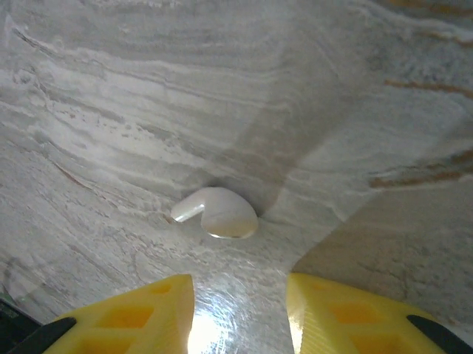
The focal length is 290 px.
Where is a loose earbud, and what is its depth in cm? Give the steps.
Location: (216, 212)
Edges: (208, 233), (226, 189)
Span in pixels = √((226 - 208)² + (233 - 189)²) = 48 px
Actual span ≈ 1.4 cm
Distance from the camera = focal length × actual span / span in pixels = 290 × 1.4 / 48 = 8.5 cm
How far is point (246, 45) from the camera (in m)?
0.066
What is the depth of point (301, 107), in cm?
6.6
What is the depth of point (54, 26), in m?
0.093
